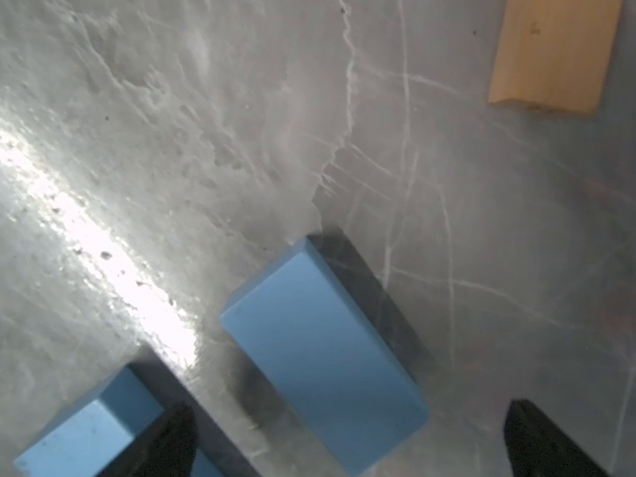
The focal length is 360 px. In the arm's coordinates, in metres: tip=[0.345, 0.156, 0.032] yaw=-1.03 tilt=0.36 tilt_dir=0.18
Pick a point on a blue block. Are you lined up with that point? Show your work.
Blue block: pixel (326, 353)
Where the gripper would land: (347, 415)
Error right in the picture ≈ -0.006 m
Error up in the picture ≈ 0.017 m
Picture right, in the arm's axes = (cos(yaw), sin(yaw)) = (cos(-1.03), sin(-1.03)) = (0.515, -0.857)
Picture up, in the arm's axes = (-sin(yaw), cos(yaw)) = (0.857, 0.515)
Move = error right × picture right + error up × picture up = -0.006 × (0.515, -0.857) + 0.017 × (0.857, 0.515) = (0.011, 0.014) m
Target = tip + move = (0.345, 0.156) + (0.011, 0.014) = (0.356, 0.170) m
Length of the move = √(0.011² + 0.014²) = 0.018 m
Lined up (within 0.02 m)? 0.018 < 0.02, so yes
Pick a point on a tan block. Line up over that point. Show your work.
Tan block: pixel (563, 6)
Where the gripper would land: (347, 415)
Error right in the picture ≈ 0.054 m
Error up in the picture ≈ 0.100 m
Picture right, in the arm's axes = (cos(yaw), sin(yaw)) = (cos(-1.03), sin(-1.03)) = (0.515, -0.857)
Picture up, in the arm's axes = (-sin(yaw), cos(yaw)) = (0.857, 0.515)
Move = error right × picture right + error up × picture up = 0.054 × (0.515, -0.857) + 0.100 × (0.857, 0.515) = (0.114, 0.005) m
Target = tip + move = (0.345, 0.156) + (0.114, 0.005) = (0.459, 0.161) m
Length of the move = √(0.114² + 0.005²) = 0.114 m
Lined up before moving (within 0.02 m)? 0.114 ≥ 0.02, so no
